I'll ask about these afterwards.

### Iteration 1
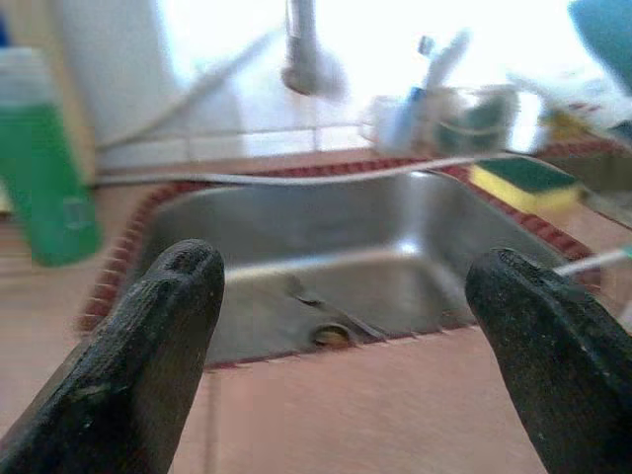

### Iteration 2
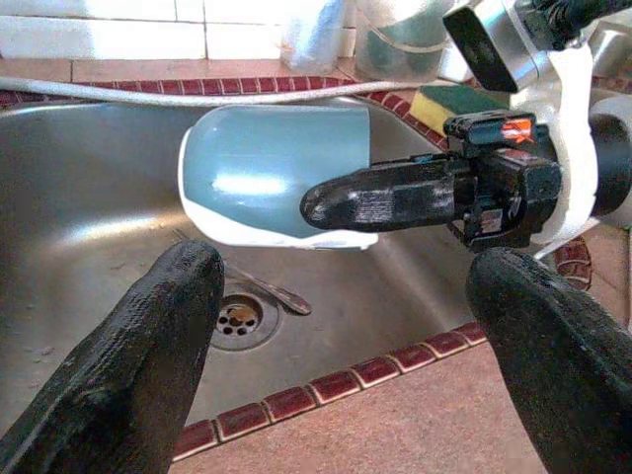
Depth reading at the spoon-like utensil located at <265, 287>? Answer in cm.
41.2
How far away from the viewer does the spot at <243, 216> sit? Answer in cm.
19.3
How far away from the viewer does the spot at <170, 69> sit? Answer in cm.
40.8
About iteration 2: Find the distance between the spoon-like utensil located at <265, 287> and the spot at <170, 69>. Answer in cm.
24.4
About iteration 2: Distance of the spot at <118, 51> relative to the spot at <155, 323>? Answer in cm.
42.8
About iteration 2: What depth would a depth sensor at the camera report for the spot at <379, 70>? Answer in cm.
43.1
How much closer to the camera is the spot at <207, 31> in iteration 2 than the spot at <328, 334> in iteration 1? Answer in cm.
7.2
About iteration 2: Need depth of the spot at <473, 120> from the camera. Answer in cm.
16.8
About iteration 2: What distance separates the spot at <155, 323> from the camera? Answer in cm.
6.8
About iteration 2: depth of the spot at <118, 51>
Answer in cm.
40.3
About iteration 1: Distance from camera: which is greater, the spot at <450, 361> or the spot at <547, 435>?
spot at <450, 361>
